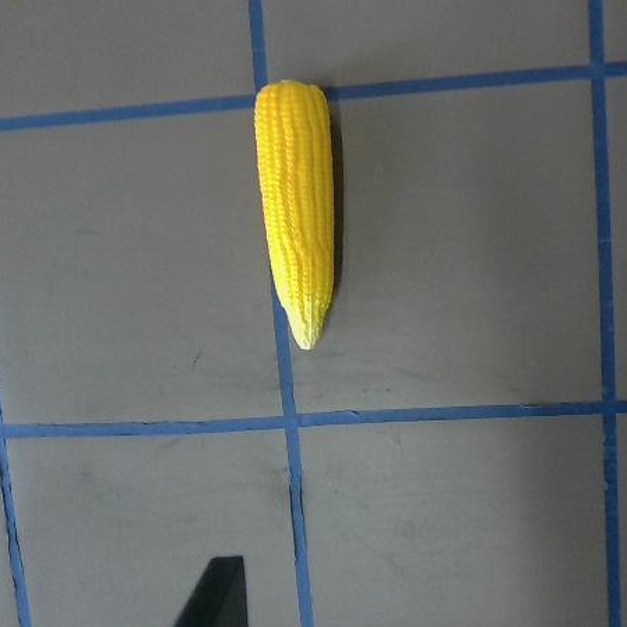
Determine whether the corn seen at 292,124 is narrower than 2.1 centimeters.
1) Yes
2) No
2)
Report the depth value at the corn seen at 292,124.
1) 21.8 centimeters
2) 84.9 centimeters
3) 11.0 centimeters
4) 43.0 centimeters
4)
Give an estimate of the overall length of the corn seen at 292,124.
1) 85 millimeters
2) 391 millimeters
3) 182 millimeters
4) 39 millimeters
3)
